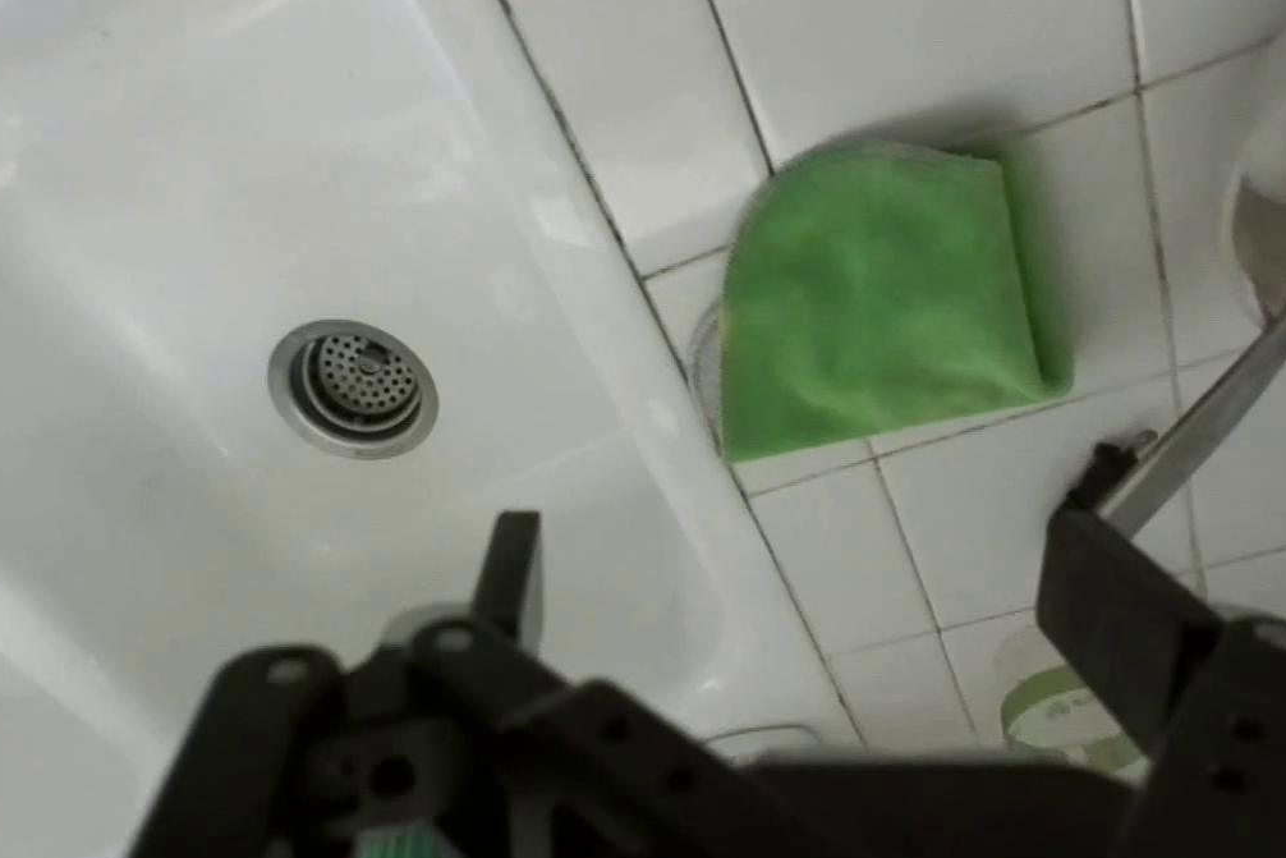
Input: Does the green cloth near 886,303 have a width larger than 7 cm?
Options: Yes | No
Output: Yes
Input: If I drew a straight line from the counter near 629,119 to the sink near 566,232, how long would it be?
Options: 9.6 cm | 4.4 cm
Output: 4.4 cm
